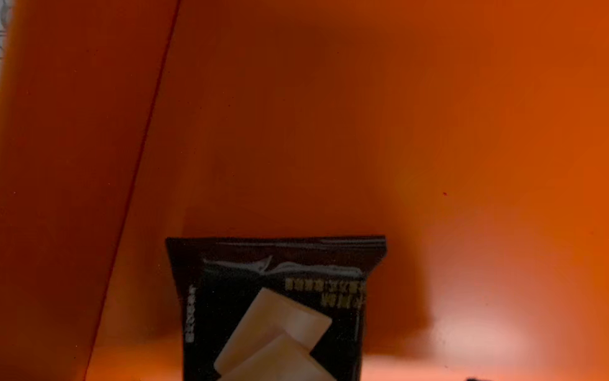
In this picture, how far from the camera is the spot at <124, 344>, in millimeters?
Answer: 118 mm.
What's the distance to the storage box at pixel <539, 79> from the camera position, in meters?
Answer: 0.103 m.
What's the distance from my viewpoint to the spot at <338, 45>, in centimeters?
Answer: 10.1 cm.
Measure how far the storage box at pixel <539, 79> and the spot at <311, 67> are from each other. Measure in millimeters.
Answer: 57 mm.
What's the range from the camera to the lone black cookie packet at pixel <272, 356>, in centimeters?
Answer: 10.2 cm.
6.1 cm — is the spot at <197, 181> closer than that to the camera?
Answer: Nope.
